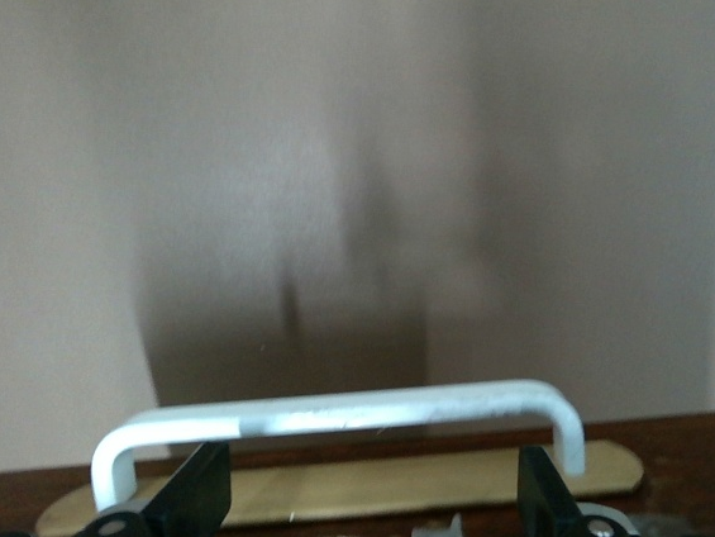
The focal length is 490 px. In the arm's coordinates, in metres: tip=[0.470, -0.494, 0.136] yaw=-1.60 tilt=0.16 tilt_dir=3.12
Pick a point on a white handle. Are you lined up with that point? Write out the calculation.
White handle: pixel (510, 398)
Where the gripper would land: (388, 315)
Gap right in the image ≈ 0.047 m
Gap up in the image ≈ 0.017 m (measured in the arm's xy plane; from this camera angle, the point appears below the landing spot)
Image right, in the arm's axes = (cos(yaw), sin(yaw)) = (cos(-1.60), sin(-1.60)) = (-0.029, -1.000)
Image up, in the arm's axes = (-sin(yaw), cos(yaw)) = (1.000, -0.029)
Move = gap right * image right + gap up * image up = 0.047 * (-0.029, -1.000) + 0.017 * (1.000, -0.029) = (0.016, -0.047) m
Goal = tip + move = (0.470, -0.494) + (0.016, -0.047) = (0.486, -0.541) m
Length of the move = sqrt(0.016^2 + (-0.047)^2) = 0.050 m
Lined up (within 0.02 m)? 0.050 >= 0.02, so no
